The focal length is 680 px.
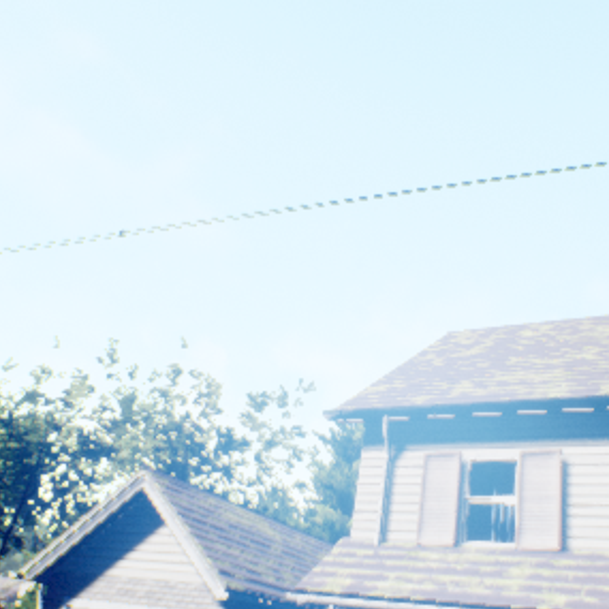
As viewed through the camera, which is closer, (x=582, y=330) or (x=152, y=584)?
(x=152, y=584)

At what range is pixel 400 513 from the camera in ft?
38.7

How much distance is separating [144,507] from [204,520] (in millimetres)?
1548

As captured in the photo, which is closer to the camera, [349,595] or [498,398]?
[349,595]

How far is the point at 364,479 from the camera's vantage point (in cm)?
1253

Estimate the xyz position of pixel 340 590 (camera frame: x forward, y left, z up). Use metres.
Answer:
(10.36, -0.61, -4.54)

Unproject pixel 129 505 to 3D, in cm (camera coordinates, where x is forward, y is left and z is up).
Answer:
(1526, 380, -454)

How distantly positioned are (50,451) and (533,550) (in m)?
29.6

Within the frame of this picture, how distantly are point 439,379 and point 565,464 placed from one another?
3.77 metres

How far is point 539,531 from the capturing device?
10265 millimetres

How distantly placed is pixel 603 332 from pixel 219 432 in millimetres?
36536

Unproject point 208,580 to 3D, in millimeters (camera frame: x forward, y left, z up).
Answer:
(12653, 1745, -5236)

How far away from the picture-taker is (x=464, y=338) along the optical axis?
17.9 metres

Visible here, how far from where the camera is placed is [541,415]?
11.3 metres

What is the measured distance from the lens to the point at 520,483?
1080 centimetres

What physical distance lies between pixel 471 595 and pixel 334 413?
15.1 feet

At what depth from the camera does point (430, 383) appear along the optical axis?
45.3 feet

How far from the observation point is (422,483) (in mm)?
11733

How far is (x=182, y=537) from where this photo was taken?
1347cm

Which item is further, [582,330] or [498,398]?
[582,330]

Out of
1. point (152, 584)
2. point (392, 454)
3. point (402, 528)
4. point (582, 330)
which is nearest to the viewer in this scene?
point (402, 528)

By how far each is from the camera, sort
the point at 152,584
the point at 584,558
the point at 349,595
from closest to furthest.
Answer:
the point at 584,558
the point at 349,595
the point at 152,584

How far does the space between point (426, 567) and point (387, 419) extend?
114 inches
